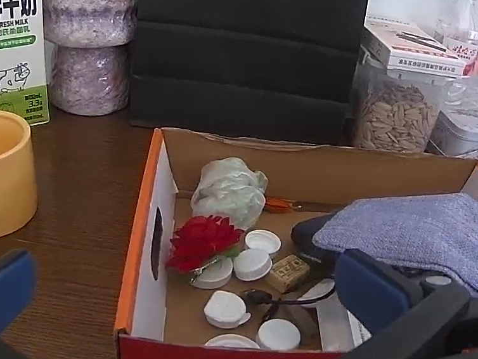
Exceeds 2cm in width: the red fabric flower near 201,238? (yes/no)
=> Yes.
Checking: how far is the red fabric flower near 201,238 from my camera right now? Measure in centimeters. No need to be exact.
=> Depth: 33cm.
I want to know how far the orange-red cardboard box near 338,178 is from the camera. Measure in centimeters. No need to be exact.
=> It's 43cm away.
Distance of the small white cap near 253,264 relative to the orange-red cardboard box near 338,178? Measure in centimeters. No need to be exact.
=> Approximately 13cm.
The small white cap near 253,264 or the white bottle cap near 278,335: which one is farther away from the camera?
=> The farther one is the small white cap.
